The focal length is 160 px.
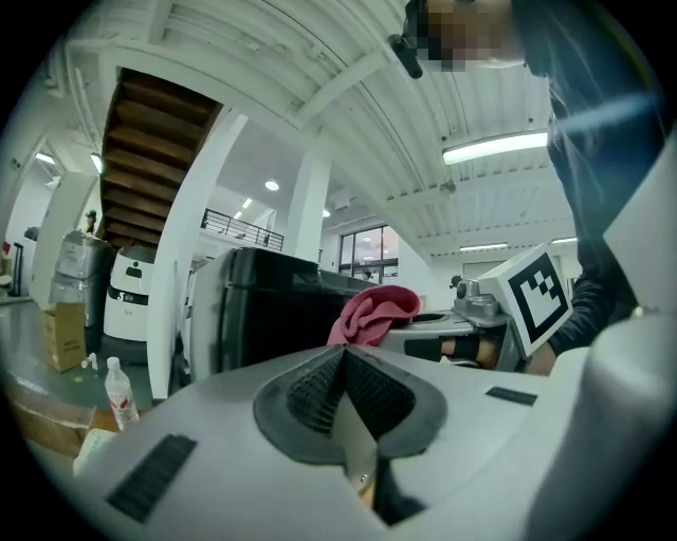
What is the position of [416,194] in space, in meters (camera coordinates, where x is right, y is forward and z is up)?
(1.218, 2.343, 1.171)

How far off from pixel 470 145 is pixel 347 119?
1.247 metres

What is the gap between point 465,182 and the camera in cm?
182.1

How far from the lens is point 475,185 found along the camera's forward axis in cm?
174.5

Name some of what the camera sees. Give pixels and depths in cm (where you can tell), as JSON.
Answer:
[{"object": "cloth", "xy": [373, 312], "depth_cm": 14.4}, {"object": "fridge", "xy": [263, 305]}]

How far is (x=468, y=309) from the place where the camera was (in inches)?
5.37

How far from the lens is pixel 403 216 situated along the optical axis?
3.130 meters

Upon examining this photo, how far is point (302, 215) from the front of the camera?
121.6 cm

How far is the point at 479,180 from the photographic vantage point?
1.700m

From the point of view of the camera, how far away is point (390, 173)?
6.765 feet

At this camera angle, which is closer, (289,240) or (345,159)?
(289,240)

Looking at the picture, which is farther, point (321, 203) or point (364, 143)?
point (364, 143)

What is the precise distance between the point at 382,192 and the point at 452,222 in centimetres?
182.5

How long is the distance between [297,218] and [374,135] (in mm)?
1331

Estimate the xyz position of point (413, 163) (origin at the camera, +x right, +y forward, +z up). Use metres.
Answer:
(0.940, 1.785, 1.362)

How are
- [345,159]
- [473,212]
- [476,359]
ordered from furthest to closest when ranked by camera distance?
1. [473,212]
2. [345,159]
3. [476,359]

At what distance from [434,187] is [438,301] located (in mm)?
4163

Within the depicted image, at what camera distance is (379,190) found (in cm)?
238.5
